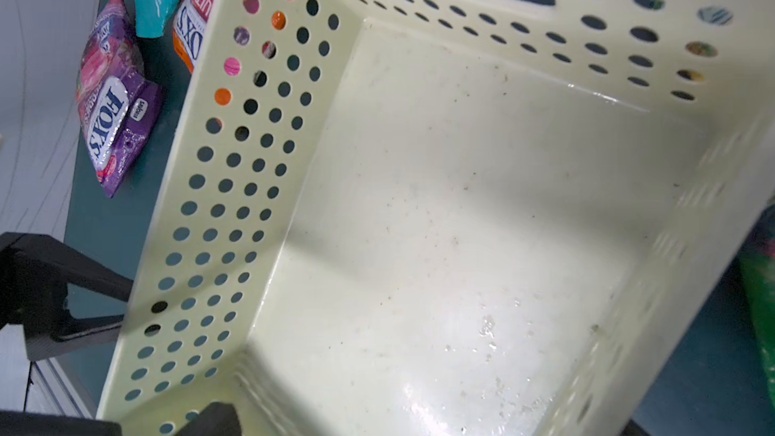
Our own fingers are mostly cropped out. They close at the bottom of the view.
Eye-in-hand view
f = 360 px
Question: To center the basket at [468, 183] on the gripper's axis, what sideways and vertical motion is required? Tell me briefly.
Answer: I'd say 3.2 cm to the right and 2.1 cm up.

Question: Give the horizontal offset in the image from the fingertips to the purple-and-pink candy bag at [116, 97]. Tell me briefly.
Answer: That's 28.2 cm to the left.

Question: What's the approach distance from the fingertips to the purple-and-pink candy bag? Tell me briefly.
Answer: Roughly 29.6 cm ahead of the tips.

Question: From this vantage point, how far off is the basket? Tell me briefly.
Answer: About 18.7 cm from the camera.

